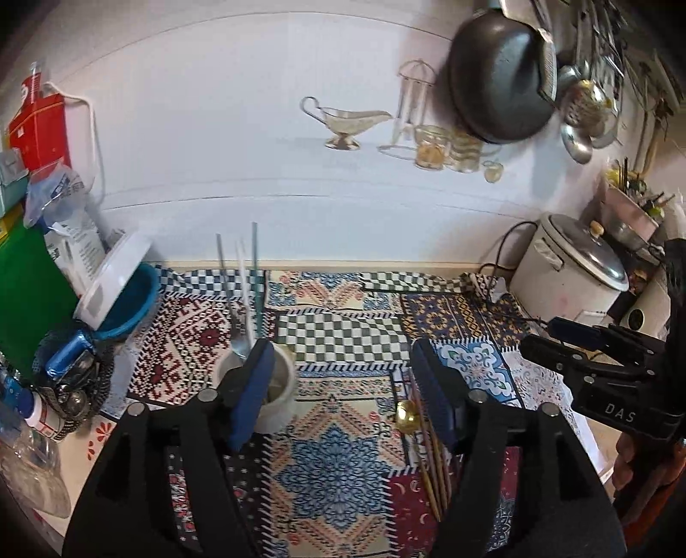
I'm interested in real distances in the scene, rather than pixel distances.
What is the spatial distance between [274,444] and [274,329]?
18.7 cm

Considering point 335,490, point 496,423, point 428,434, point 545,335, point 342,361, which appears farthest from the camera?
point 545,335

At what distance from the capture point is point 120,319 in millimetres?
336

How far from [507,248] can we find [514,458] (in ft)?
1.473

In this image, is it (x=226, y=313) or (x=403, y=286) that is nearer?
(x=226, y=313)

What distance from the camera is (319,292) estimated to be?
0.466 meters

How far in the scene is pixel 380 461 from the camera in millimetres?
266

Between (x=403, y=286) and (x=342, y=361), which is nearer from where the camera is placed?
(x=342, y=361)

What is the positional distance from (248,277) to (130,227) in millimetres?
266

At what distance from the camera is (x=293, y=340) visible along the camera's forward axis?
1.293 ft

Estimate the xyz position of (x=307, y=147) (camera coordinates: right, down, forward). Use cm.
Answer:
(-5.3, -18.9, 35.3)

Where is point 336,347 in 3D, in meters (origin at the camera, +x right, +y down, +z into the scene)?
(-0.011, 0.108, 0.396)

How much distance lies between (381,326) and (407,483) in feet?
0.845

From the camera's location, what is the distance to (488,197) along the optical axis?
1.438 ft

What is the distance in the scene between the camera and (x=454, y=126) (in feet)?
1.135

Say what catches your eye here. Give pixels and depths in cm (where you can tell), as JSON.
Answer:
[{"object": "green box", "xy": [29, 300]}, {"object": "worktop", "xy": [596, 433]}, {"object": "patchwork-patterned cloth", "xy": [343, 335], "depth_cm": 41.5}, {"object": "blue bowl", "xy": [128, 304], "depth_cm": 35.9}, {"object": "white ceramic utensil cup", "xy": [278, 386], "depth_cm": 26.5}, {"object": "white rice cooker", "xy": [570, 271], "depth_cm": 33.8}]

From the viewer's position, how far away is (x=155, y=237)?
0.400 metres

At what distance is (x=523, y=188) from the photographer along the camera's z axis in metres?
0.430
